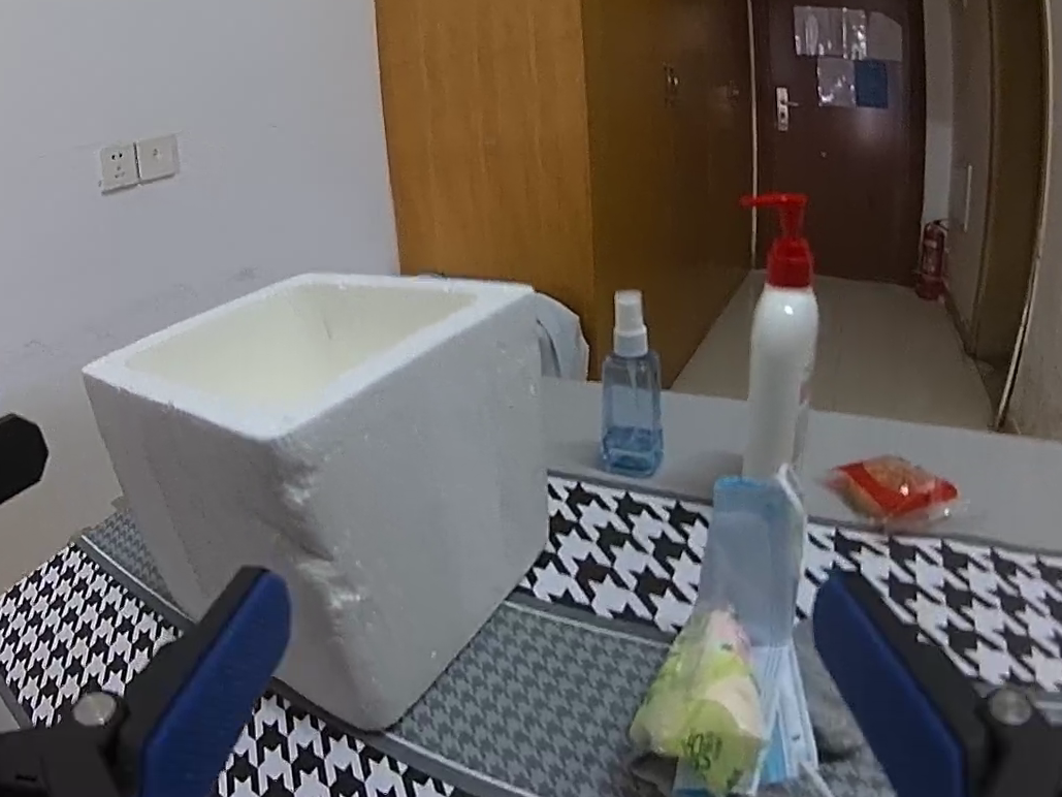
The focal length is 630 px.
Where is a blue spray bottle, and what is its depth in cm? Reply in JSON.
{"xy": [633, 391], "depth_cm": 42.5}
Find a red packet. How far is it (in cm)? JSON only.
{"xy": [895, 488], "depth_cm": 36.2}
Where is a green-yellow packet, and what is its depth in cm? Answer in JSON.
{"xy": [700, 696], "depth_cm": 19.9}
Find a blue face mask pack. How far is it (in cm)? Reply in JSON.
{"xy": [755, 567], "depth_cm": 25.3}
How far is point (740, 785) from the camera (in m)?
0.18
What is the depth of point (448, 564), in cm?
27.8
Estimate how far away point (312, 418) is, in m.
0.20
